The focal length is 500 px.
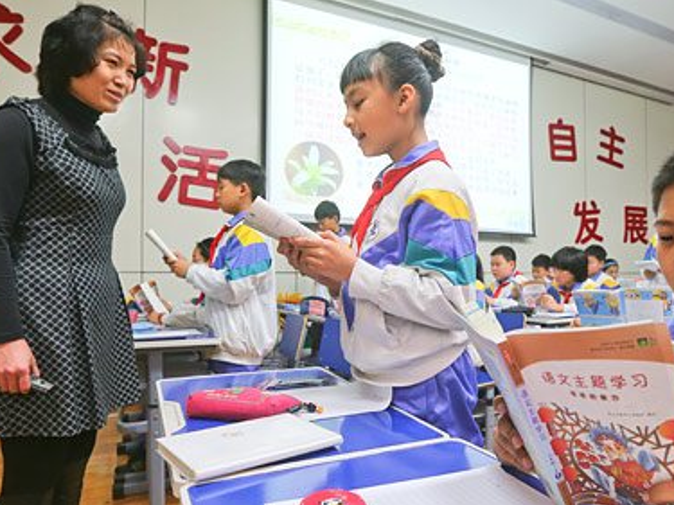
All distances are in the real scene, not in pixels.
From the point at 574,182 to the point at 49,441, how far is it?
569cm

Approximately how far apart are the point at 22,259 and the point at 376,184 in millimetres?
790

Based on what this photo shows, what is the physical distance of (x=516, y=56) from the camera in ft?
16.8

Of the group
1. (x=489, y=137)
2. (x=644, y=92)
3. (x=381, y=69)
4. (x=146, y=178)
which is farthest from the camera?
(x=644, y=92)

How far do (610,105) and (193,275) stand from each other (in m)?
5.70

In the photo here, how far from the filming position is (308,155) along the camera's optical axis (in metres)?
4.15

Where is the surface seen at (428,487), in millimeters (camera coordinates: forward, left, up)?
(594, -113, -287)

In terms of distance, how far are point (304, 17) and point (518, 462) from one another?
4.17m

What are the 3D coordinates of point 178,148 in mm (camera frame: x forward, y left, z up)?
(3849, 1157, 765)

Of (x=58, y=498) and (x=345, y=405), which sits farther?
(x=58, y=498)

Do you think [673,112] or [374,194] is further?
[673,112]

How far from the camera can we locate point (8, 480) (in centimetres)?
120

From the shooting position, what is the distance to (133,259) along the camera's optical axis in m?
3.68

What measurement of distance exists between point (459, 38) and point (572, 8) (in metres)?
1.01

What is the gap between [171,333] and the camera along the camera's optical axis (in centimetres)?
223

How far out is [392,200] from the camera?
1040 mm

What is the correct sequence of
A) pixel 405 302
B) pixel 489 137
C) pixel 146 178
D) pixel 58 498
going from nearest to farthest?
1. pixel 405 302
2. pixel 58 498
3. pixel 146 178
4. pixel 489 137

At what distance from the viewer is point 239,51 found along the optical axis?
405 cm

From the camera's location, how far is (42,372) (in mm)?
1122

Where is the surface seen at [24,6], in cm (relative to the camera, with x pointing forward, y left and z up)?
(353, 204, 161)

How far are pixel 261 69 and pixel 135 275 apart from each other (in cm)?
187

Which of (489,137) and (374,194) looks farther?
(489,137)

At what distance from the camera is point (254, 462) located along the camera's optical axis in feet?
2.20
